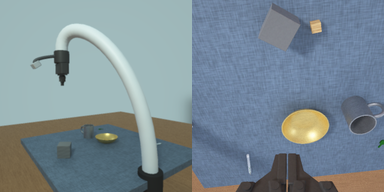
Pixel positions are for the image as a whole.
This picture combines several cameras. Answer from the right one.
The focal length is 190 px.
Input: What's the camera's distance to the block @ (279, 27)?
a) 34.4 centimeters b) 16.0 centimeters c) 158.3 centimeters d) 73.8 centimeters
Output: a
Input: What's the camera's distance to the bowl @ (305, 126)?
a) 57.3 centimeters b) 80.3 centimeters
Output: a
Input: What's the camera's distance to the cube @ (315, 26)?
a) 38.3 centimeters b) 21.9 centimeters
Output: a
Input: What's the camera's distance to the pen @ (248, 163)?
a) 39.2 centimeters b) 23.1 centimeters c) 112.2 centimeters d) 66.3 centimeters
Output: d
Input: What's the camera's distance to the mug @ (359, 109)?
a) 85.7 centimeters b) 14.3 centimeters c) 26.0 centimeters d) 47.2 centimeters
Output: d
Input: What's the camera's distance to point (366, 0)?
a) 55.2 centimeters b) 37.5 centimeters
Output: b
